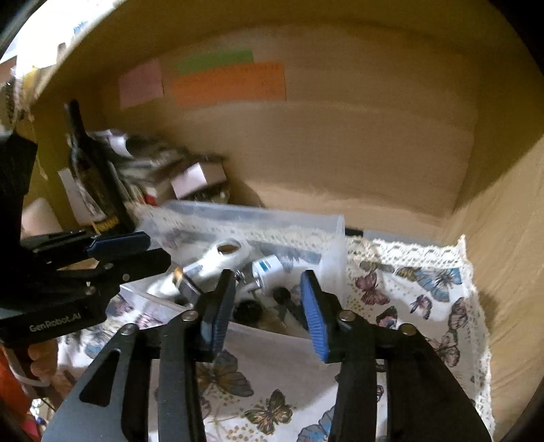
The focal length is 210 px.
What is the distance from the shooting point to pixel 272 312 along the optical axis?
227 mm

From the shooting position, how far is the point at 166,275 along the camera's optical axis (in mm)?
273

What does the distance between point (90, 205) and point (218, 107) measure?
27.9cm

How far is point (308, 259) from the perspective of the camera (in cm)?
29.2

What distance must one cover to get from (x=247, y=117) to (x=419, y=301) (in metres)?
0.372

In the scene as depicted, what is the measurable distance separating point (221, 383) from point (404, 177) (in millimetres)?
370

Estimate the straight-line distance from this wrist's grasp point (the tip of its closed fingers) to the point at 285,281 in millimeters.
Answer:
117

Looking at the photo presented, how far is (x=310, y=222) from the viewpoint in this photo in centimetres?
26.4

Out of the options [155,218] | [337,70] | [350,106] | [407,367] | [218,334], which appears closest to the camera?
[407,367]

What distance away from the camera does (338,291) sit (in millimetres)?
164

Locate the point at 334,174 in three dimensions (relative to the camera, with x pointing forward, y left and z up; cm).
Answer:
(32.1, -10.9, 8.3)

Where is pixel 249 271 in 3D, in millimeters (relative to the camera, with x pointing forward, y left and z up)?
(268, 23, -58)

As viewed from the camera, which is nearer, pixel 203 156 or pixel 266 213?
pixel 266 213

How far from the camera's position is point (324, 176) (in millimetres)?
329

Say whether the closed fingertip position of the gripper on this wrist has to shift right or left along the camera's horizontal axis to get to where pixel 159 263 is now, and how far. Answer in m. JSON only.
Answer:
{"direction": "left", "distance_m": 0.077}

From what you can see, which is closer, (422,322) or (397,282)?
(422,322)

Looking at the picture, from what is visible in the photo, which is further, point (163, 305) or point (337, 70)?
point (337, 70)

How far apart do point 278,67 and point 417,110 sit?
21.2 centimetres

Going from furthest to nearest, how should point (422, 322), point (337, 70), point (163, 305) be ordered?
point (337, 70) → point (422, 322) → point (163, 305)

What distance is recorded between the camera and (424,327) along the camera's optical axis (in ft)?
0.587

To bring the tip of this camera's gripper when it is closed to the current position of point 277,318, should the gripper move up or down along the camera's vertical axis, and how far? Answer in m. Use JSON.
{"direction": "down", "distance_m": 0.067}

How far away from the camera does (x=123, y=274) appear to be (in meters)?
0.111

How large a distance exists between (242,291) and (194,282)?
0.195 feet

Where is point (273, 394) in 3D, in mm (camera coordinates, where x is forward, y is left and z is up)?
(152, -6, -160)

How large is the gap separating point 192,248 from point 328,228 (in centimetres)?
20.8

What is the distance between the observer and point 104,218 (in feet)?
0.947

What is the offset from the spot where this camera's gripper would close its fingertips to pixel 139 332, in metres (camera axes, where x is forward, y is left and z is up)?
(-0.064, 0.052, -0.006)
